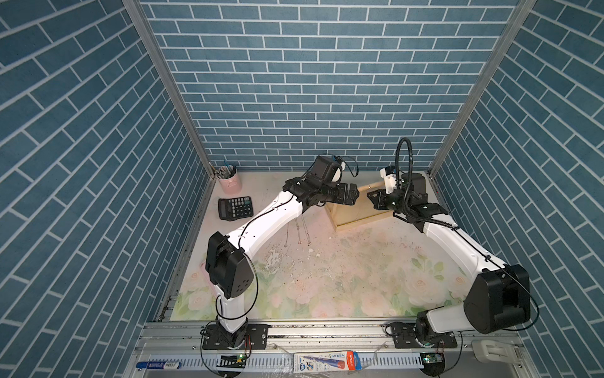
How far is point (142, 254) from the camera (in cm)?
76.2
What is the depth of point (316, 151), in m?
1.162
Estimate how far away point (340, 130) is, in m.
1.071
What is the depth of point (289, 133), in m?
1.086
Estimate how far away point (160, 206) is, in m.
0.852
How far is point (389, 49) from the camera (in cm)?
81.1
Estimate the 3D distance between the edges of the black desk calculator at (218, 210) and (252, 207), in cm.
15.0
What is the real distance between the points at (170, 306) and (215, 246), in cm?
57.7
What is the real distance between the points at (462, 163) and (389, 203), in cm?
54.0
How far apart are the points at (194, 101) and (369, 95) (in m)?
0.723
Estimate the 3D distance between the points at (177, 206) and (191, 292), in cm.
35.0
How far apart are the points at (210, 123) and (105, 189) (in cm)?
52.5
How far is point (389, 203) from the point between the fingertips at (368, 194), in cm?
12.6
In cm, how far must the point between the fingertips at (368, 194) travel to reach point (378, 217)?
21.3
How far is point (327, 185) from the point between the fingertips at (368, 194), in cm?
24.2
